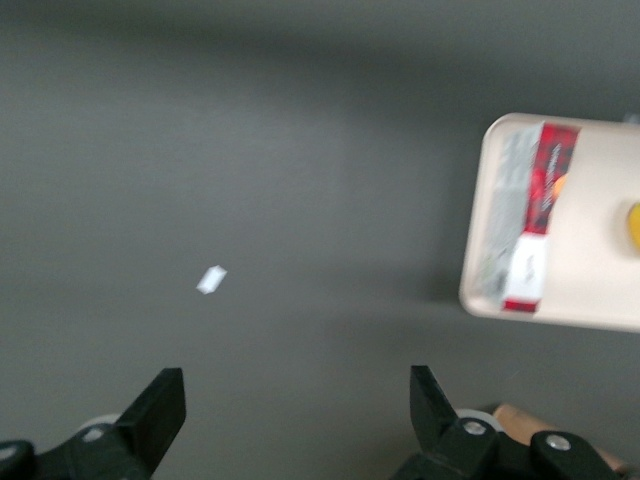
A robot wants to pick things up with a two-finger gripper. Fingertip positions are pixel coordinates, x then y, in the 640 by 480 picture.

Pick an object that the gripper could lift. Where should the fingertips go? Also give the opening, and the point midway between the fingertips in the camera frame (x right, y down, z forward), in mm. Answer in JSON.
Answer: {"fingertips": [[493, 197], [554, 238]], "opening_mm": 89, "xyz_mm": [235, -32, 452]}

